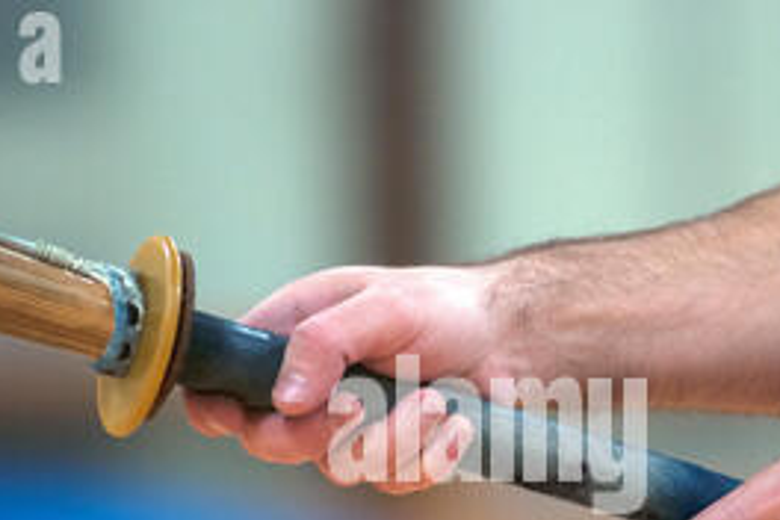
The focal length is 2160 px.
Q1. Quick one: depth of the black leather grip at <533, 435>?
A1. 98.7 cm

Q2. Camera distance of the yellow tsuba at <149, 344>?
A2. 88.4 cm

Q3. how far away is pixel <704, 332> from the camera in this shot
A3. 115.4 cm

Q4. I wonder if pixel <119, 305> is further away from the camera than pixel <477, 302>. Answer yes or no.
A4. No

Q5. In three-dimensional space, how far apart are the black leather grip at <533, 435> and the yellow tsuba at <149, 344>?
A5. 19.4 cm

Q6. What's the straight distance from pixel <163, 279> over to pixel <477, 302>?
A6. 25.8 cm

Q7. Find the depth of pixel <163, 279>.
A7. 88.4 cm

